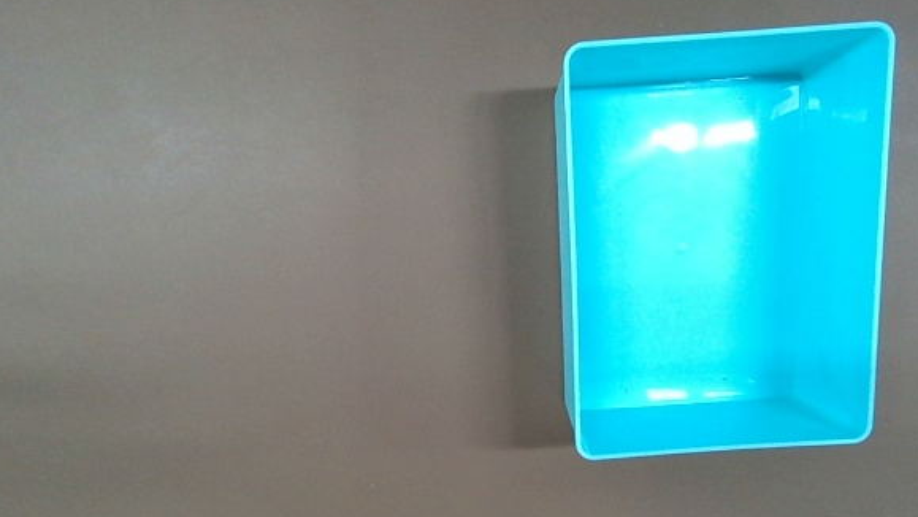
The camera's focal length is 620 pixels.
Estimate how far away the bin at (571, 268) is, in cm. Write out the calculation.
Physical size ≈ 32.9 cm
Opposite edges: (723, 32), (738, 449)
Size in pixels = √((738 - 723)² + (449 - 32)²) = 417 px
Depth = focal length · physical size / size in pixels = 620 · 32.9 / 417 = 48.9 cm
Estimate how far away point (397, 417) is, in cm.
60.2
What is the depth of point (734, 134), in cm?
55.5
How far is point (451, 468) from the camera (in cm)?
61.1
